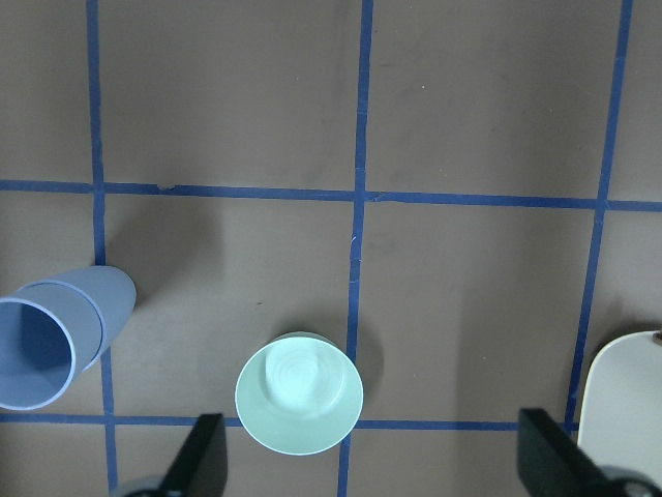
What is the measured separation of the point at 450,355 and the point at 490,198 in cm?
16.3

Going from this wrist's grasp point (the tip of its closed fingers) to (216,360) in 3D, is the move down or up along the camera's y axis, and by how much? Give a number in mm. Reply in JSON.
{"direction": "down", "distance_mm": 55}

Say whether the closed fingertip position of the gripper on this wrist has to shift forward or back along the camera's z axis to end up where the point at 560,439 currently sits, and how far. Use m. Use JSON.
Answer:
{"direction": "back", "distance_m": 0.036}

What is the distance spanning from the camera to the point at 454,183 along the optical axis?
0.458 m

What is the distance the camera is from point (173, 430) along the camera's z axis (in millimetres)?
497

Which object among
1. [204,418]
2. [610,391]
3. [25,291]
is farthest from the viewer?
[610,391]

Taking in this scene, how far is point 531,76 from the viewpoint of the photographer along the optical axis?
44.1 cm

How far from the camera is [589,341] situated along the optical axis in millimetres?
493

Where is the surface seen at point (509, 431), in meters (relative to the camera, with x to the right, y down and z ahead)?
(0.187, 0.194, 0.510)

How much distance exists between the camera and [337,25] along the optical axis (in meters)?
0.427

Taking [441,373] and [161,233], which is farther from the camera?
[441,373]

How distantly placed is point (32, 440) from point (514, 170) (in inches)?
21.89

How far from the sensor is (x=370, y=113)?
1.452 ft

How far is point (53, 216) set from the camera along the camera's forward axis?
1.480 feet

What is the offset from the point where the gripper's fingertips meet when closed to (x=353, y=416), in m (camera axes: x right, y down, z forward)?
(0.007, 0.102, 0.297)

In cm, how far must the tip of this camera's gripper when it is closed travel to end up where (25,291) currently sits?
28.7

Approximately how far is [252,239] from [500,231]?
0.785 feet

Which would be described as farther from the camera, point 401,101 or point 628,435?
point 628,435

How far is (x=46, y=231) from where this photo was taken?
1.487 feet

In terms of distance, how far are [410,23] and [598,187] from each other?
23.8 cm

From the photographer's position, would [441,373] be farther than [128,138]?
Yes

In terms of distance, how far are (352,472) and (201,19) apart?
0.470m

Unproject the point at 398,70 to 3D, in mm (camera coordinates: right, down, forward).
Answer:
(59, -161, 436)

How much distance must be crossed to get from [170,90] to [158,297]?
0.195 meters

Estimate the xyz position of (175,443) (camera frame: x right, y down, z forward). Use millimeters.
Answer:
(-164, 203, 500)

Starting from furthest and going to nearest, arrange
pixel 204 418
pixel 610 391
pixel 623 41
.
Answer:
pixel 610 391
pixel 623 41
pixel 204 418

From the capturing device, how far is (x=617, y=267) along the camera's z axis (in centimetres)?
47.9
